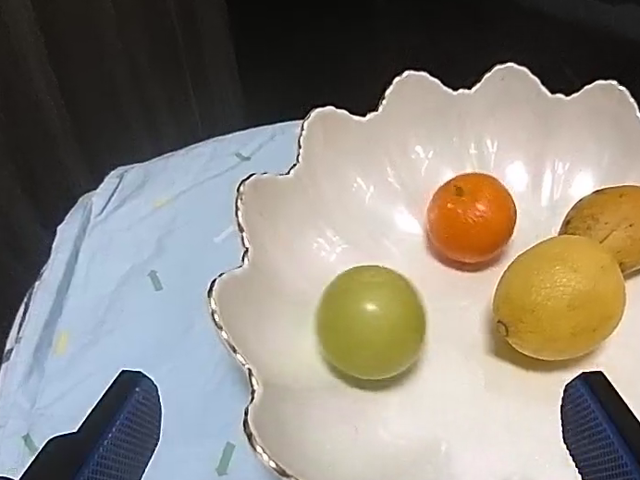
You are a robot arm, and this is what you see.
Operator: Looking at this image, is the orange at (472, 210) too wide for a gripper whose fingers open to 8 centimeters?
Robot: No
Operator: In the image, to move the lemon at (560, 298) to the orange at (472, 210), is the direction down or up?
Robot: Up
